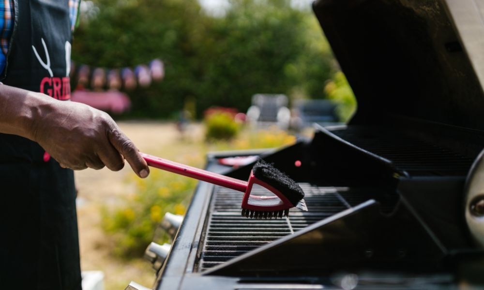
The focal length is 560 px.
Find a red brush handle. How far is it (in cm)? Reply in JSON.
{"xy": [195, 173], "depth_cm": 95.8}
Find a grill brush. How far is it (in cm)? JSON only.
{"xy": [257, 176], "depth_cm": 90.2}
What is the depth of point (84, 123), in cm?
86.7
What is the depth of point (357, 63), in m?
1.343
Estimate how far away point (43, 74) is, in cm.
109.9
